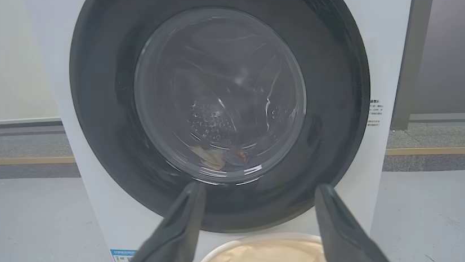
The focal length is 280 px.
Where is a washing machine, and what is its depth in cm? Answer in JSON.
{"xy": [224, 63], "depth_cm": 47.5}
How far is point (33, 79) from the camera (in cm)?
140.4
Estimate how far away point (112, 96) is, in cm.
46.9
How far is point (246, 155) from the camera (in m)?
0.557
